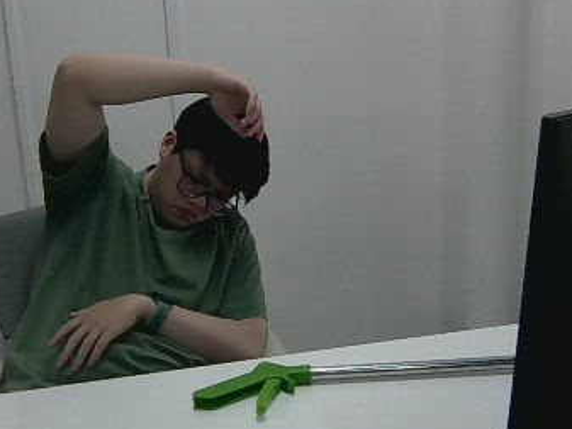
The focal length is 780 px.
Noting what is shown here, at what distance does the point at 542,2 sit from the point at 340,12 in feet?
1.88

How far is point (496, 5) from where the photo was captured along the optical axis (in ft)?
6.59

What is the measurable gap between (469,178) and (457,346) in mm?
1171

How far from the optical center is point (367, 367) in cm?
107.6

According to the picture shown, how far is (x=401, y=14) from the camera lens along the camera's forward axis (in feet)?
7.59

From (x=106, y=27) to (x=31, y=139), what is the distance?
1.222 ft

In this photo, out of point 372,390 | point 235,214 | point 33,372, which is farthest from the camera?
point 235,214

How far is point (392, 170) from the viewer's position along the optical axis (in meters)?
2.44

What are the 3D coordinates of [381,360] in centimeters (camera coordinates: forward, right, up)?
(110.8, 13.4, -20.6)

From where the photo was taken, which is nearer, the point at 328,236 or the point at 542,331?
the point at 542,331

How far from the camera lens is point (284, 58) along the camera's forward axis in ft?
7.47

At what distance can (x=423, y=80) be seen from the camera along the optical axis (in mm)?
2379

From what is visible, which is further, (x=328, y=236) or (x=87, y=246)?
(x=328, y=236)

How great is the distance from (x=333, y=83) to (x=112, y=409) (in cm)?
149.2

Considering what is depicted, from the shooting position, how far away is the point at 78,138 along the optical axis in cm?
134.0

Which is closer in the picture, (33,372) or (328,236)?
(33,372)

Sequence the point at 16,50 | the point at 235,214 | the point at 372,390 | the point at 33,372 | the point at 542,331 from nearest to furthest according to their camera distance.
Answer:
1. the point at 542,331
2. the point at 372,390
3. the point at 33,372
4. the point at 235,214
5. the point at 16,50

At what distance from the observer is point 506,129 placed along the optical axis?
2.15 m

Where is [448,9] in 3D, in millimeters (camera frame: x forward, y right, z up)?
(2338, 488, 616)

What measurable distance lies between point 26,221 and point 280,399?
766 millimetres

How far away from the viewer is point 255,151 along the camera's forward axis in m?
1.43

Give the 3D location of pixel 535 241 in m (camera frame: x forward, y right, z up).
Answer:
(0.458, 0.147, -0.016)

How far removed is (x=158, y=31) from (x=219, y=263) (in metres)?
0.91
